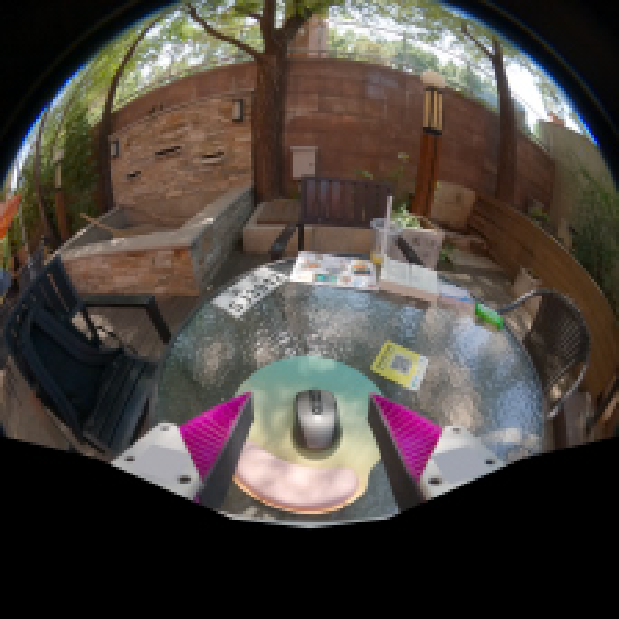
| the spot at (269, 194) distance from the spot at (457, 169) (metres) | 2.87 |
| the spot at (332, 468)/the spot at (153, 189) closer to camera | spot at (332, 468) |
| the spot at (211, 147) range from camera (metres) | 2.49 |
| viewer distance to the spot at (462, 136) (metres) | 2.33 |
| camera range to the spot at (269, 194) (metres) | 2.91 |
| proximity winner the spot at (457, 169) vs the spot at (230, 111) | spot at (230, 111) |
